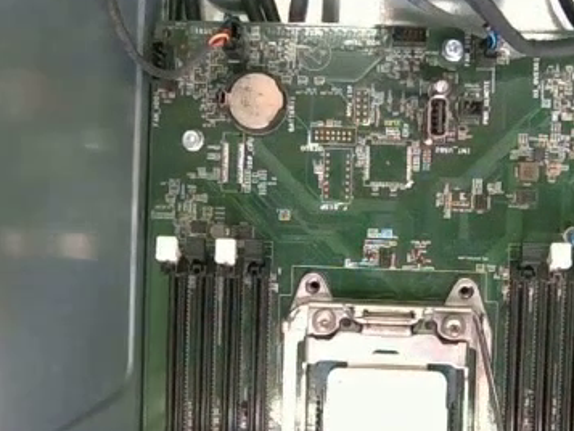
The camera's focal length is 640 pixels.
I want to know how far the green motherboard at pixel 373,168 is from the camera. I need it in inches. 9.2 inches.
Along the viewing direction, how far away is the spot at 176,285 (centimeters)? 23.8 centimeters.
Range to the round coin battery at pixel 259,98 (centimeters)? 23.3 centimeters.
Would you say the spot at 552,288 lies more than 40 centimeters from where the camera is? No.
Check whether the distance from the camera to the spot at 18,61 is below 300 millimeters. Yes.
